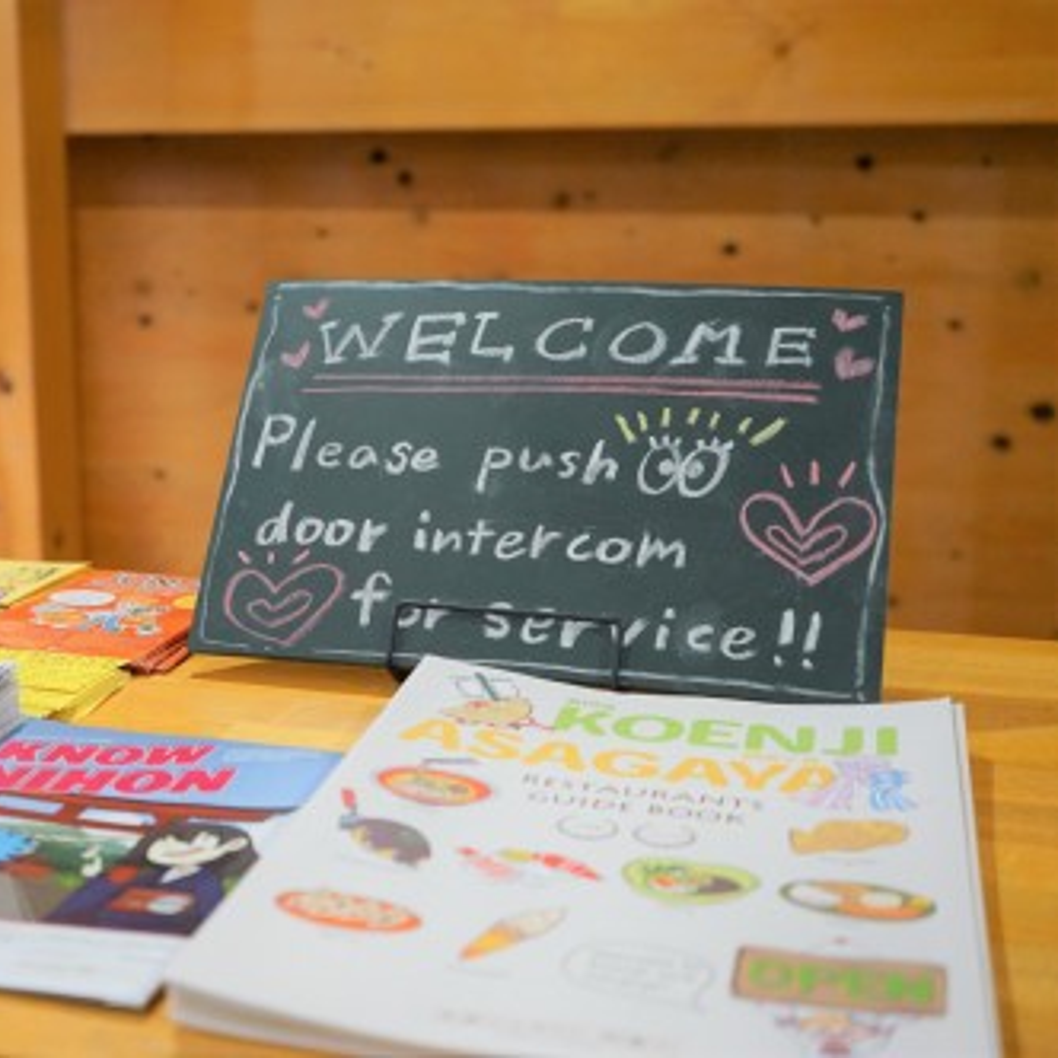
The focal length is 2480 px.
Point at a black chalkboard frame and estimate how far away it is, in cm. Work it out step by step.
Location: (779, 530)
Edge pixels: (231, 466), (887, 479)
Size in pixels = √((887 - 231)² + (479 - 466)²) = 656 px
Real size ≈ 31.9 cm
Depth = focal length × real size / size in pixels = 2480 × 31.9 / 656 = 120.6 cm
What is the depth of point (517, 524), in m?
1.220
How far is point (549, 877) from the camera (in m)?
0.960
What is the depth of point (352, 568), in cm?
123.7
